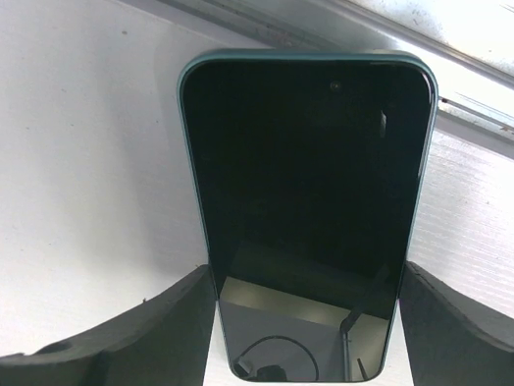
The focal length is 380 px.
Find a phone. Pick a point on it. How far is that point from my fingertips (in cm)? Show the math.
Where the fingertips would meet: pixel (307, 270), depth ≈ 14.9 cm
Phone: pixel (308, 143), depth ≈ 11.2 cm
Forward = object depth − fingertip depth = 11.2 − 14.9 = -3.7 cm
Right of the fingertips ≈ 0.1 cm
Down from the fingertips ≈ -4.1 cm
Straight-line distance = √(forward² + right² + down²) = √((-3.7)² + 0.1² + (-4.1)²) = 5.5 cm
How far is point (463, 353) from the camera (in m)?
0.085
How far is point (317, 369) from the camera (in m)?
0.169
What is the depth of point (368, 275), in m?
0.140
